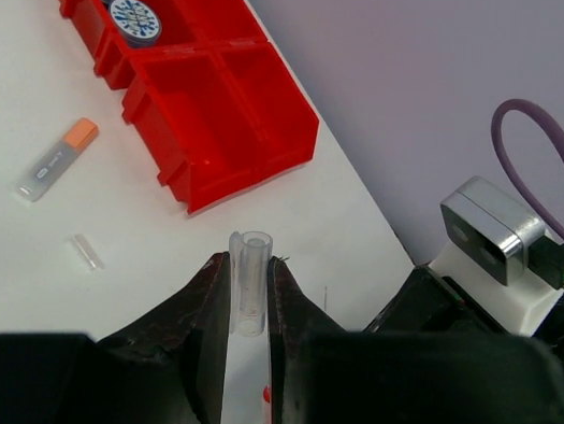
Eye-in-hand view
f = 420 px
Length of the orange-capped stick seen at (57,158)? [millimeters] 112 millimetres
